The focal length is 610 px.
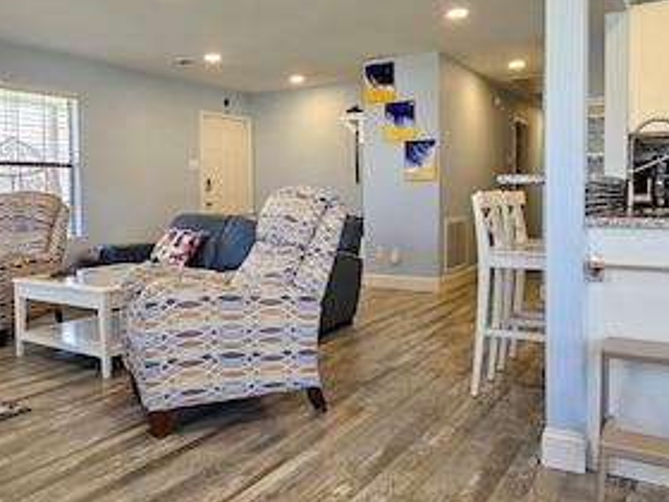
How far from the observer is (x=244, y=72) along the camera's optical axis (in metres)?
6.56

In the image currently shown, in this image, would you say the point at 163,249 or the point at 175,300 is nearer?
the point at 175,300

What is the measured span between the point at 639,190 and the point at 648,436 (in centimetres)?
252

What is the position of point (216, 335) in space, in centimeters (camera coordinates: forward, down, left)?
(266, 36, 52)

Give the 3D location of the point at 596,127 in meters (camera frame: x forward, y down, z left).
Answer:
(3.92, -0.79, -1.63)

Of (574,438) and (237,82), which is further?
(237,82)

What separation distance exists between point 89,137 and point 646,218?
5201mm

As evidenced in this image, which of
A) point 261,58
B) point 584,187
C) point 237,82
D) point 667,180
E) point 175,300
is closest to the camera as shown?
point 584,187

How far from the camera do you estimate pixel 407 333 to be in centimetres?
448

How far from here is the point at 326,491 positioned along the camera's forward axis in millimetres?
2157

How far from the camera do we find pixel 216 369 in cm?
267

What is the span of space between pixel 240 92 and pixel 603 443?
21.9 feet

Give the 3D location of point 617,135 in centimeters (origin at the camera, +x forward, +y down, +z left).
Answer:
(354, -67, -159)

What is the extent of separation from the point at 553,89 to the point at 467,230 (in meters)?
4.69

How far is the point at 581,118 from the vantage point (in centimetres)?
216

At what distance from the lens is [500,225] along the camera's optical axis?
3248 millimetres

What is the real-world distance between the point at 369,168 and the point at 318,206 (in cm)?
370

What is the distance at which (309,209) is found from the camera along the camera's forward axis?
2.85m

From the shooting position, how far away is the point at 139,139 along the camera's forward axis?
254 inches

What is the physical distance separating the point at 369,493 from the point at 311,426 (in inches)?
24.8

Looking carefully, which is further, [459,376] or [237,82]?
[237,82]

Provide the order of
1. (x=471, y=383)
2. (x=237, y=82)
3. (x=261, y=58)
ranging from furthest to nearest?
(x=237, y=82) → (x=261, y=58) → (x=471, y=383)

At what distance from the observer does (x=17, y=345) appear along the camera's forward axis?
383 centimetres
